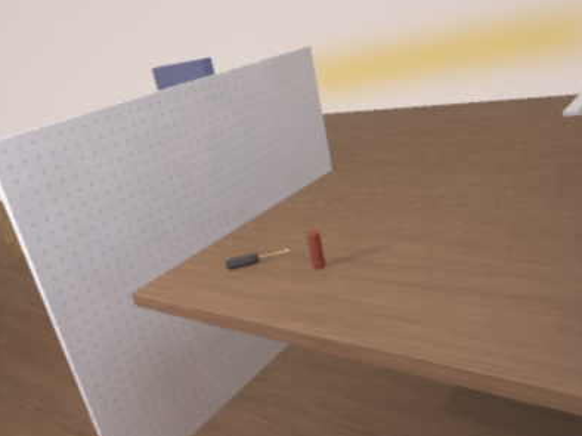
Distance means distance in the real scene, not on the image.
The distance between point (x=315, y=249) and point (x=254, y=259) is 13.9cm.
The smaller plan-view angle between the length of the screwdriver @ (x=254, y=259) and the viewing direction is 85 degrees.
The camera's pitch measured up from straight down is 70 degrees.
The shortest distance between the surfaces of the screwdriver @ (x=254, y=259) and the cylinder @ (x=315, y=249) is 7.8cm.
